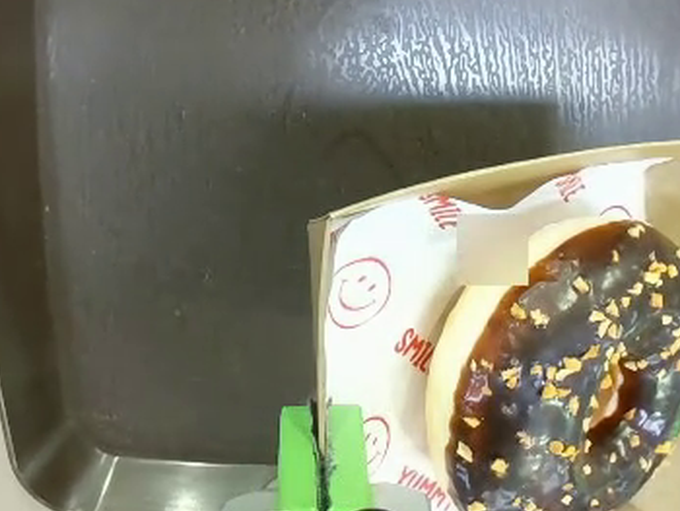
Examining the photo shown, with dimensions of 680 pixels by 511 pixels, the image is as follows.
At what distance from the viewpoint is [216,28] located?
0.231 m

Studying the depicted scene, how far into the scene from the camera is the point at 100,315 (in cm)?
26.3

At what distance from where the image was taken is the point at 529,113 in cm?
24.3

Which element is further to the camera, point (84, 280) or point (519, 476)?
point (84, 280)

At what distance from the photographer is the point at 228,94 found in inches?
9.38

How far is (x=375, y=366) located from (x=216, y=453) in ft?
0.473

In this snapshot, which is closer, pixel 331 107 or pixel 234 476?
pixel 331 107

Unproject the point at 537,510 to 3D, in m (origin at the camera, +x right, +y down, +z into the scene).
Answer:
(0.051, 0.066, 0.170)

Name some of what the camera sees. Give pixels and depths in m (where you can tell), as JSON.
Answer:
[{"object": "chocolate sprinkle ring donut", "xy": [655, 317]}, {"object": "brown cardboard box", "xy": [500, 187], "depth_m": 0.164}]

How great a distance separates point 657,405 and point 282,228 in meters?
0.142

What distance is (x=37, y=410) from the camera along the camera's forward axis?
265mm

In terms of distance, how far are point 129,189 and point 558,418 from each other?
0.168m

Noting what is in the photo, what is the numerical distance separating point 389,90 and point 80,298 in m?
0.141

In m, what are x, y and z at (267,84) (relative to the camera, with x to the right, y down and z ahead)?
(-0.025, -0.059, 0.238)

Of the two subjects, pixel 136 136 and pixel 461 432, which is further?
pixel 136 136

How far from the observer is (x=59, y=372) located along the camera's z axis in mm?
269

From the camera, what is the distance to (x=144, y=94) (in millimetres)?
237

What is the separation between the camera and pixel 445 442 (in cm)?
16.4
